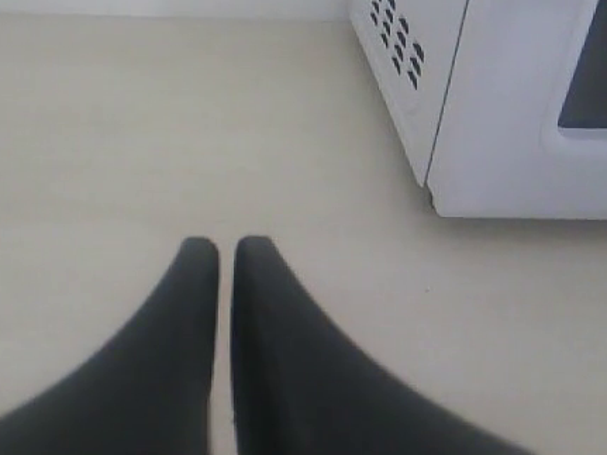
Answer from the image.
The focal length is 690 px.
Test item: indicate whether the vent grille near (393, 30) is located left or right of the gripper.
right

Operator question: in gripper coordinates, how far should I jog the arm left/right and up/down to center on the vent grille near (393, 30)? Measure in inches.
4.3 to the right, 1.4 down

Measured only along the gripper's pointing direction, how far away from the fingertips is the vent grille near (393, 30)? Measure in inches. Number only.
15.0

